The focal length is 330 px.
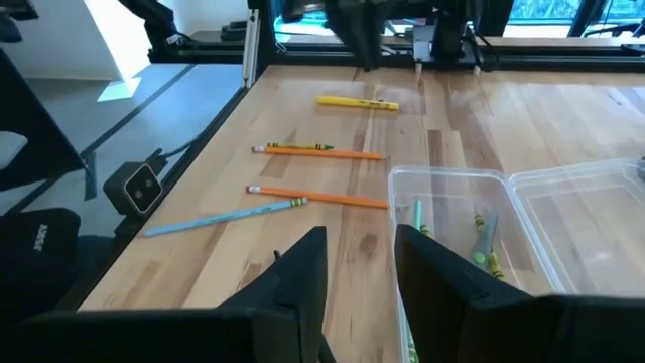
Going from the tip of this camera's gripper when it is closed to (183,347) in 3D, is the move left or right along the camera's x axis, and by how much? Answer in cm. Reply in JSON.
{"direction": "left", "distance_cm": 2.7}

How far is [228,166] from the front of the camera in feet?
1.42

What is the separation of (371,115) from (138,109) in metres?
2.21

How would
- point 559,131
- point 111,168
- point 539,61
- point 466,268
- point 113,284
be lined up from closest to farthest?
point 466,268
point 113,284
point 559,131
point 539,61
point 111,168

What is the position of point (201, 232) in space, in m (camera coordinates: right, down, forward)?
(-0.138, 0.054, 0.351)

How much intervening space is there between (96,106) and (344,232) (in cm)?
262.7

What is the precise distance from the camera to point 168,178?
1.357ft

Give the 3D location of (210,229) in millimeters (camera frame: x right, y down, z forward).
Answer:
(-129, 51, 353)

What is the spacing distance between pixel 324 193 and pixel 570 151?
1.069 feet

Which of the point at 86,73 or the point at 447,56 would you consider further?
the point at 86,73

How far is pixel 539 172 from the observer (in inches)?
15.27

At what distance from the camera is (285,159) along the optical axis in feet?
1.44

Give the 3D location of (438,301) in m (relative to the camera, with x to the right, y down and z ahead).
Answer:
(0.023, 0.025, 0.069)

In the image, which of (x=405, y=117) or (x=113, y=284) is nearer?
(x=113, y=284)

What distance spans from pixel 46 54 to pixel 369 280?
340.6cm

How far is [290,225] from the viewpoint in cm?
35.2

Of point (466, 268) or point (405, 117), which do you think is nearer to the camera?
point (466, 268)

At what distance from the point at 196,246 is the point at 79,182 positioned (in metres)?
1.74

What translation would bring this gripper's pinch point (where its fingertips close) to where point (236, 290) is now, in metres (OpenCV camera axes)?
(-0.095, 0.080, 0.187)

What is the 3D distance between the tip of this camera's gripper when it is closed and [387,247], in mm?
225

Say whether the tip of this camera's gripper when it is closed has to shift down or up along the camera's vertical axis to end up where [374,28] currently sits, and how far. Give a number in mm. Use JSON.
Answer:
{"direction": "up", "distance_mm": 205}

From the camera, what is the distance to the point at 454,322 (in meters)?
0.06

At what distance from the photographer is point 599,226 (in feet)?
1.08

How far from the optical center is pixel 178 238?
34.5cm

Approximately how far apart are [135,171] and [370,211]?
0.26 metres

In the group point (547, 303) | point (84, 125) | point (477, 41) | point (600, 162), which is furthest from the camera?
point (84, 125)

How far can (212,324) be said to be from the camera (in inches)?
1.38
